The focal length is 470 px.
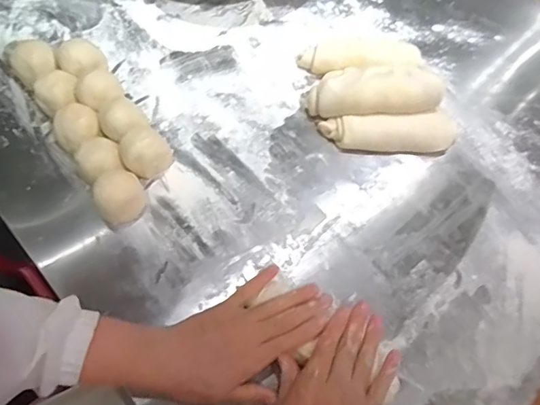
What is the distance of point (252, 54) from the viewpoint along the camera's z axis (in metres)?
0.66

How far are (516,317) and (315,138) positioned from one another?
0.31 m

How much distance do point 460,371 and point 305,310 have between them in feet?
0.58

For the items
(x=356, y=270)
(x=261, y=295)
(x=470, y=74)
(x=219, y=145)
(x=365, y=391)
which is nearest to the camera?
(x=365, y=391)

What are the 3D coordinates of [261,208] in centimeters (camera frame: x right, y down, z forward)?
(-1.0, 0.8, 55.8)

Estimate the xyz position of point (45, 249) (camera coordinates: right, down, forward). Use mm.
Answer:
(-252, 53, 535)

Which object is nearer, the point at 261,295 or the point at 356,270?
the point at 261,295

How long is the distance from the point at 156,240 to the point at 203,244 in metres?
0.05

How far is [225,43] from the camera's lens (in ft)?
2.20

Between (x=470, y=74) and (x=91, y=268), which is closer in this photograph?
(x=91, y=268)

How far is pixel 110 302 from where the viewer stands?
49.5 centimetres

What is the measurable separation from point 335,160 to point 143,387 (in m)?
0.34

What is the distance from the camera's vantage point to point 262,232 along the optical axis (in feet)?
1.79

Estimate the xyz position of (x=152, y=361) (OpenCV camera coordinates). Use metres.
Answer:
(-0.105, 0.142, 0.424)

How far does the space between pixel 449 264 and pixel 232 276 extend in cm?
24.7

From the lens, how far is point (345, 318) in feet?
1.53

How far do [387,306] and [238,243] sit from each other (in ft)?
0.59

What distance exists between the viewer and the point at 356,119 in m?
0.58

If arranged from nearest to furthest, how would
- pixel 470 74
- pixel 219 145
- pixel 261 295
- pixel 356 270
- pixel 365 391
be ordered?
pixel 365 391, pixel 261 295, pixel 356 270, pixel 219 145, pixel 470 74

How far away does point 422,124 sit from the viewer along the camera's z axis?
1.904 feet

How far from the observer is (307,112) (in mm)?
616

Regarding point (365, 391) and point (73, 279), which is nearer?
point (365, 391)

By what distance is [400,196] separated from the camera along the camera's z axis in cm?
57.3
